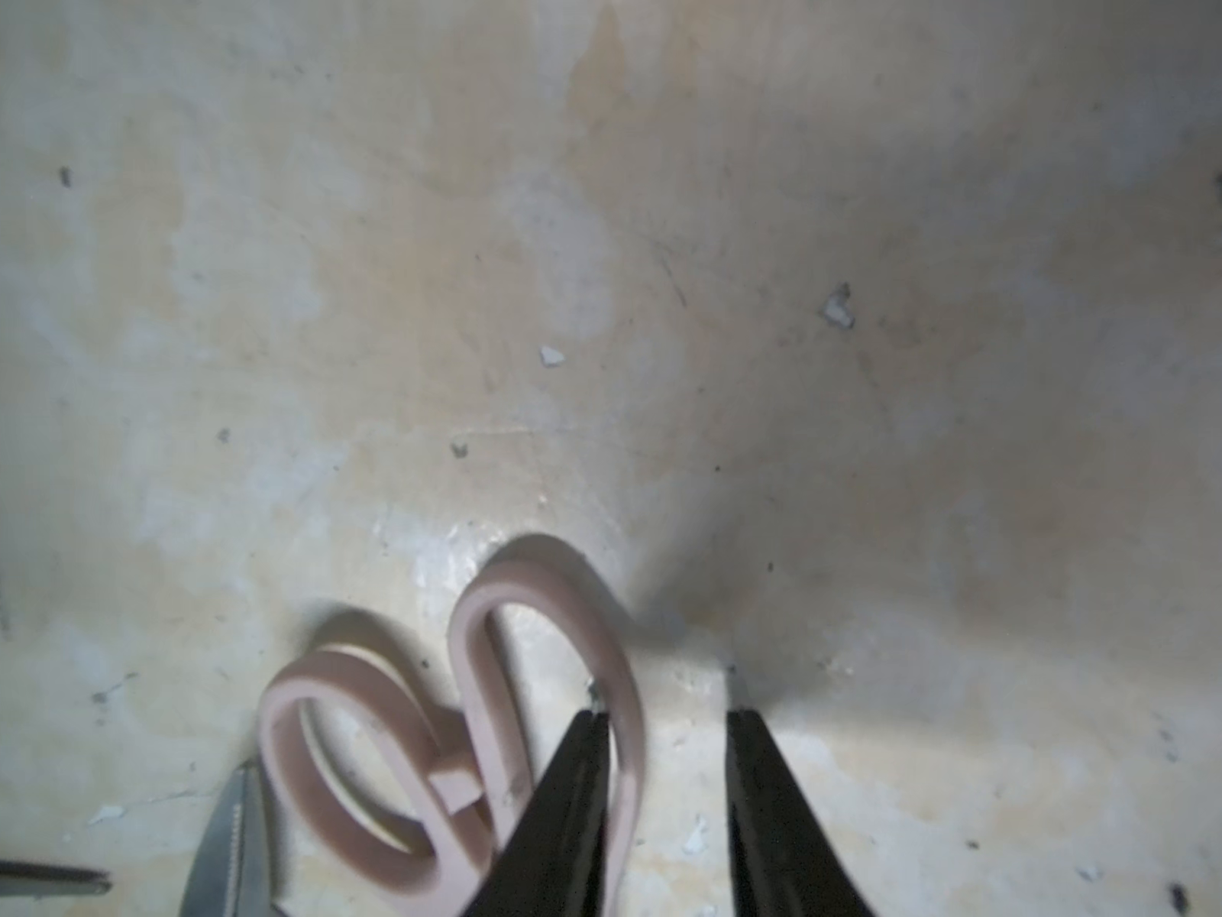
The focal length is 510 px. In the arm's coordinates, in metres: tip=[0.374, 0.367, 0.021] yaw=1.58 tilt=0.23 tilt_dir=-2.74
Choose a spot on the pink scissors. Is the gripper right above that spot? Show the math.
Pink scissors: at (430, 886)
Spot straight below the gripper: (658, 713)
Offset right in the image ≈ -0.048 m
Offset up in the image ≈ -0.039 m
Image right, in the arm's axes = (cos(yaw), sin(yaw)) = (cos(1.58), sin(1.58)) = (-0.009, 1.000)
Image up, in the arm's axes = (-sin(yaw), cos(yaw)) = (-1.000, -0.009)
Move = offset right × image right + offset up × image up = -0.048 × (-0.009, 1.000) + (-0.039) × (-1.000, -0.009) = (0.039, -0.048) m
Target = tip + move = (0.374, 0.367) + (0.039, -0.048) = (0.413, 0.319) m
Length of the move = √(0.039² + (-0.048)²) = 0.062 m
Lined up (within 0.02 m)? 0.062 ≥ 0.02, so no
